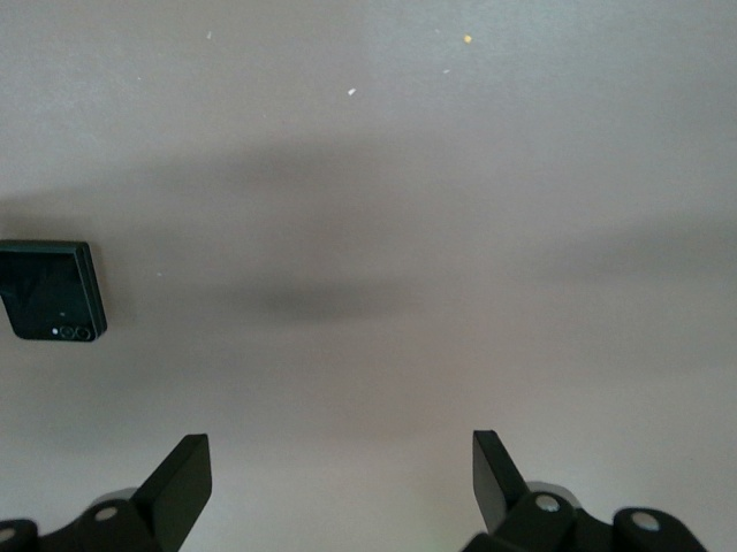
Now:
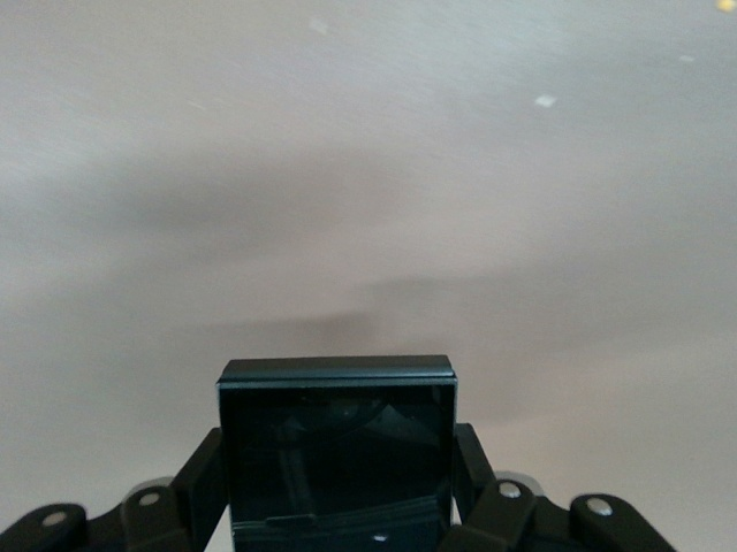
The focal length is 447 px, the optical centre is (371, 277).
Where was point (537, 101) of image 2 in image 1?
[348, 92]
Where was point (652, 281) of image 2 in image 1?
[438, 219]
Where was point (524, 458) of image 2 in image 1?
[357, 337]
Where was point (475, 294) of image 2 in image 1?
[316, 215]
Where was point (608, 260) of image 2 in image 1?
[405, 201]
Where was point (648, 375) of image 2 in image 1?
[441, 288]
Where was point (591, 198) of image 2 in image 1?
[390, 158]
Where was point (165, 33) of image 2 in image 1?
[125, 36]
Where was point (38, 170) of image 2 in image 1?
[54, 111]
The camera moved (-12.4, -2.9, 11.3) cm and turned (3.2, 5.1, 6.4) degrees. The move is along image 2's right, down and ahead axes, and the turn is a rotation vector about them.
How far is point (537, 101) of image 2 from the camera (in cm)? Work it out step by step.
Same point in image 1: (348, 92)
Lens distortion: small
With the camera's turn undone = (348, 92) rotated by (-3.2, -5.1, -6.4) degrees = (290, 125)
Shift in x = 290 - 537 = -247 px
Pixels from centre = 290 - 371 = -81 px
Depth = (focal length * move right - pixels from centre * move ahead) / shift = (447 * (-12.4) - (-81) * 11.3) / (-247) = (-5542.8 - (-915.3)) / (-247) = -4627.5 / (-247) = 18.7 cm
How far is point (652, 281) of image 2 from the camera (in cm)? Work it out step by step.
Same point in image 1: (438, 219)
Lens distortion: small
With the camera's turn undone = (438, 219) rotated by (-3.2, -5.1, -6.4) degrees = (392, 240)
Shift in x = 392 - 652 = -260 px
Pixels from centre = 392 - 371 = 21 px
Depth = (focal length * move right - pixels from centre * move ahead) / shift = (447 * (-12.4) - 21 * 11.3) / (-260) = (-5542.8 - 237.3) / (-260) = -5780.1 / (-260) = 22.2 cm
